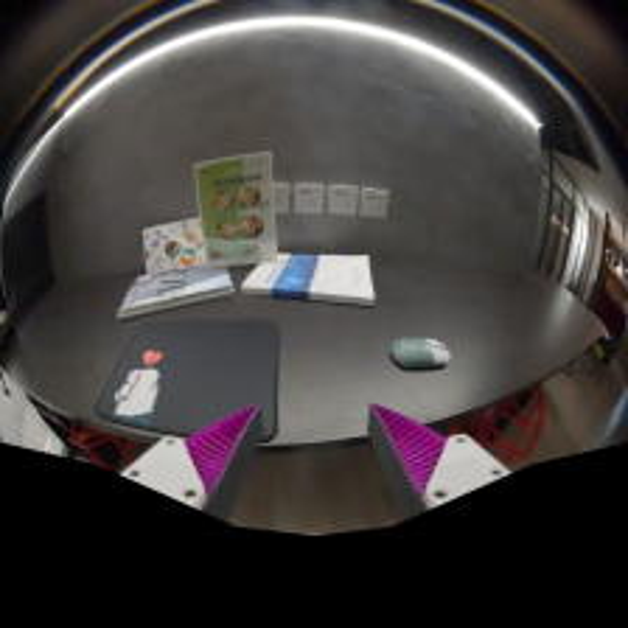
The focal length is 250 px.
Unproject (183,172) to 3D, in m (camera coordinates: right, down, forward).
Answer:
(-0.390, -0.420, 0.562)

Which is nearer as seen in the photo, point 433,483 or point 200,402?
point 433,483

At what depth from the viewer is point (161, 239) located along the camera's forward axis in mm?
615

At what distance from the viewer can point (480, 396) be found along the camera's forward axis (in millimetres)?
312

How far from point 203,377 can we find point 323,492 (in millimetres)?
1075

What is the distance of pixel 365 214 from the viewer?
712 mm

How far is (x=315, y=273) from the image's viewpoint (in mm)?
607

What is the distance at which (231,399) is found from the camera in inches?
11.87

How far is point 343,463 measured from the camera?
45.30 inches

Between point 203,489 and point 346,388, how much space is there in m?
0.290

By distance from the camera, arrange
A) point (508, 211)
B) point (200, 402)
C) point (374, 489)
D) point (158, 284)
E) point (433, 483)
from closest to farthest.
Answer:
point (433, 483)
point (200, 402)
point (158, 284)
point (508, 211)
point (374, 489)

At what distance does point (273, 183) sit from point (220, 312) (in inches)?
14.06

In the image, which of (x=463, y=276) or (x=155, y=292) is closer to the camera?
(x=155, y=292)

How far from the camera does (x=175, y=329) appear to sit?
0.422 m

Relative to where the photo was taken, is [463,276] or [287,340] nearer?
[287,340]

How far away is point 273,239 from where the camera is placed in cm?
65.0

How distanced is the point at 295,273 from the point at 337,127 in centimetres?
45.9

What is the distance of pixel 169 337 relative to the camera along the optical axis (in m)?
0.400

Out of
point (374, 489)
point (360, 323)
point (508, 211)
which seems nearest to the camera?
point (360, 323)

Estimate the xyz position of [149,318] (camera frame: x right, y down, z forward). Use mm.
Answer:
(-363, 11, 453)

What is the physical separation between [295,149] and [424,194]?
0.441m

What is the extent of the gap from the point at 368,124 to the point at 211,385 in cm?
77.5

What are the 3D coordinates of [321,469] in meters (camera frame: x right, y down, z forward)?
(0.035, 0.834, 1.116)
